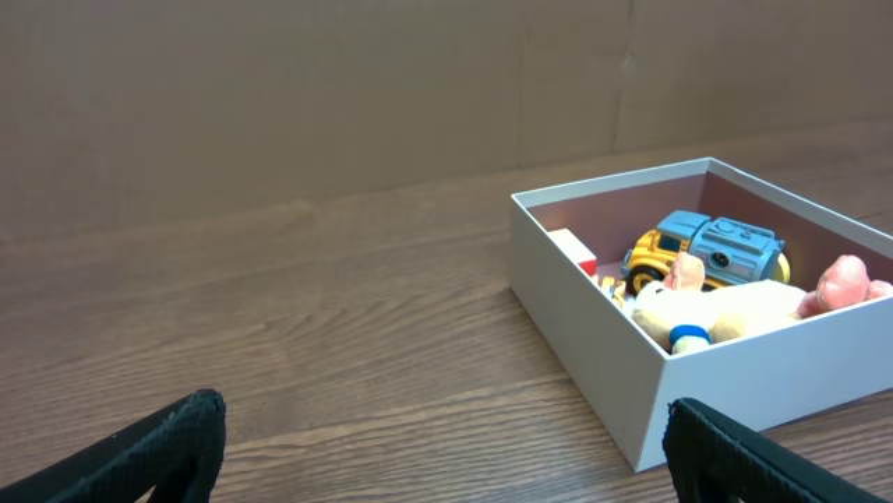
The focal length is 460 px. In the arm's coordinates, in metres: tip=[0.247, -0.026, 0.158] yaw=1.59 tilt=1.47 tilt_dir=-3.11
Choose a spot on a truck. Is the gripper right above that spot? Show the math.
Truck: pixel (736, 246)
Where the gripper would land: below the picture
Error right in the picture ≈ 0.200 m
Error up in the picture ≈ 0.213 m
Picture right, in the arm's axes = (cos(yaw), sin(yaw)) = (cos(1.59), sin(1.59)) = (-0.019, 1.000)
Picture up, in the arm's axes = (-sin(yaw), cos(yaw)) = (-1.000, -0.019)
Move = error right * picture right + error up * picture up = 0.200 * (-0.019, 1.000) + 0.213 * (-1.000, -0.019) = (-0.217, 0.196) m
Goal = tip + move = (0.247, -0.026) + (-0.217, 0.196) = (0.030, 0.170) m
Length of the move = sqrt((-0.217)^2 + 0.196^2) = 0.292 m
Lined up (within 0.02 m)? 0.292 >= 0.02, so no
